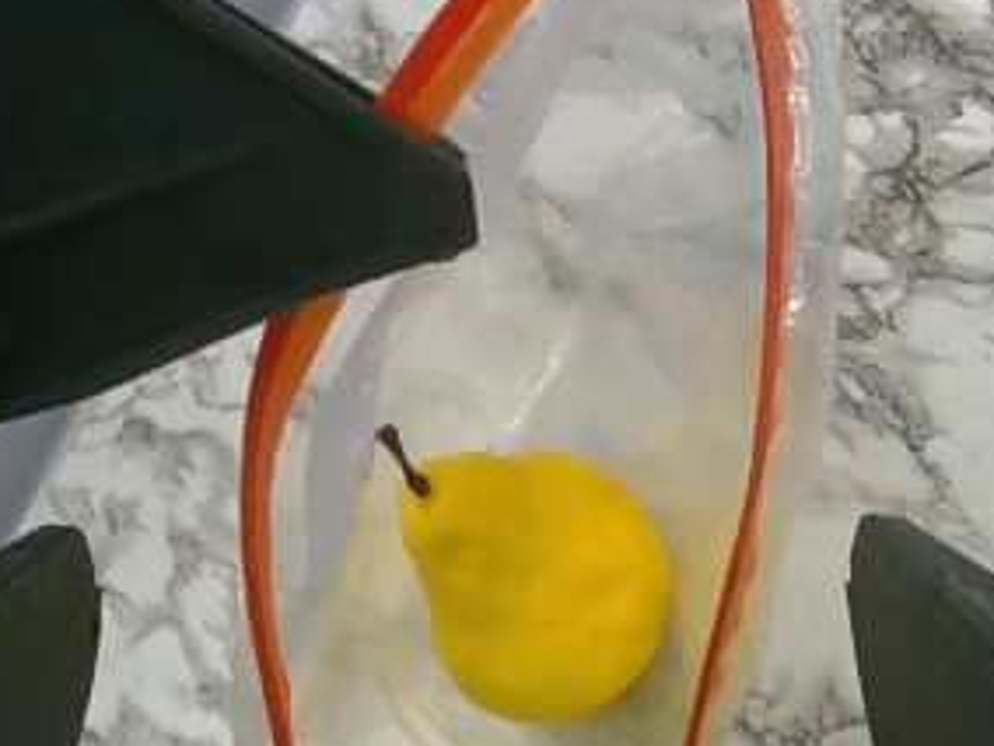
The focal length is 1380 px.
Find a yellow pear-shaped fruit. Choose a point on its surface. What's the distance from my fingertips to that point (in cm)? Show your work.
Where the fingertips would meet: pixel (467, 557), depth ≈ 14.9 cm
Yellow pear-shaped fruit: pixel (540, 562), depth ≈ 36.5 cm
Forward = object depth − fingertip depth = 36.5 − 14.9 = 21.6 cm
Right of the fingertips ≈ 1.1 cm
Down from the fingertips ≈ 3.0 cm
Straight-line distance = √(forward² + right² + down²) = √(21.6² + 1.1² + 3.0²) = 21.8 cm
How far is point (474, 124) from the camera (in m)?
0.523
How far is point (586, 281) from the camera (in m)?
0.464
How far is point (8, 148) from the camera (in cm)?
16.7
